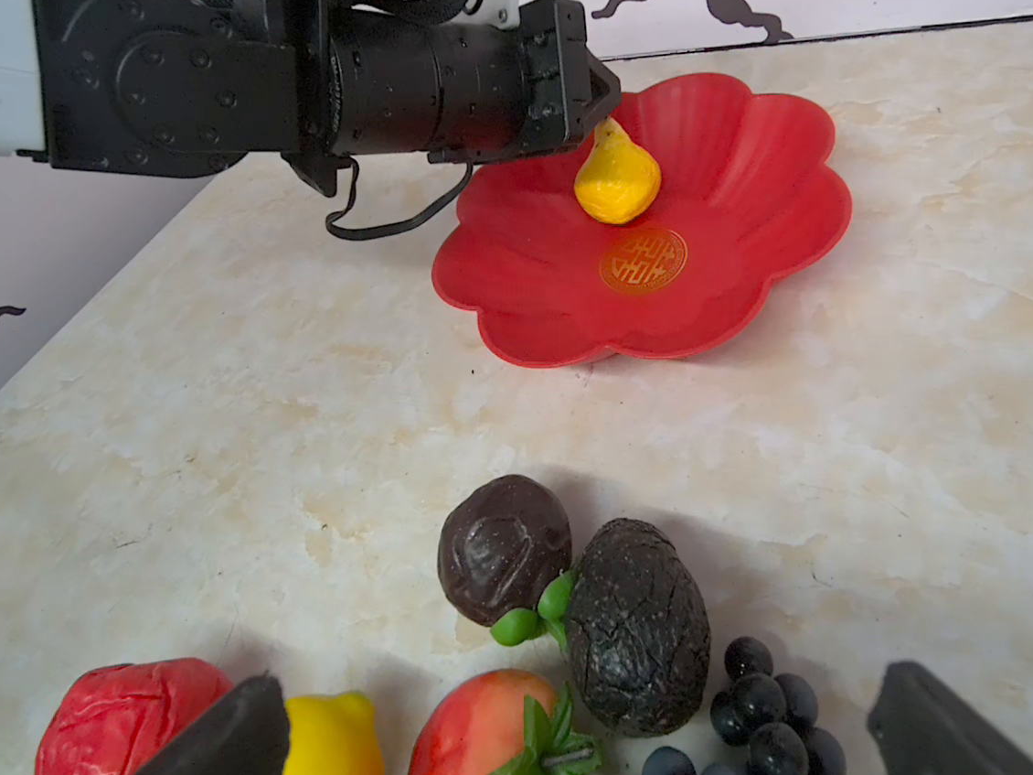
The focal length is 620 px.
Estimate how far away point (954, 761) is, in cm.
7.5
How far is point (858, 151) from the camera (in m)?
0.42
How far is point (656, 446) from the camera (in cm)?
32.7
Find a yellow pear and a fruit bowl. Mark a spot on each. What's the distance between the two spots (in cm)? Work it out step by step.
Yellow pear: pixel (616, 178), depth ≈ 40.6 cm
Fruit bowl: pixel (772, 209), depth ≈ 38.7 cm
Offset across the image ≈ 9.9 cm
Depth offset = 40.6 − 38.7 = 1.9 cm
Total distance = √(offset across the image² + depth offset²) = √(9.9² + 1.9²) = 10.1 cm
